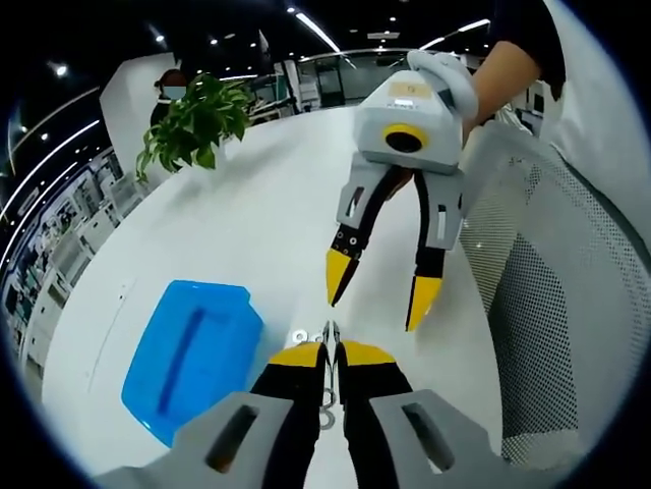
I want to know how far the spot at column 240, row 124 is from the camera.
Looks like 51.4 cm.

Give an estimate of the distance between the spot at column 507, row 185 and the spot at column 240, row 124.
Estimated: 64.1 cm.

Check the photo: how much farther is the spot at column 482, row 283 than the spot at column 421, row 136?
About 13.0 cm.

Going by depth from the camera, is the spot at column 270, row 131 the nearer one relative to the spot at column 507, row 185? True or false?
false

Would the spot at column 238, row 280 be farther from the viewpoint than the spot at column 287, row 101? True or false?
false

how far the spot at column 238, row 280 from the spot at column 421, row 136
About 25.5 cm.

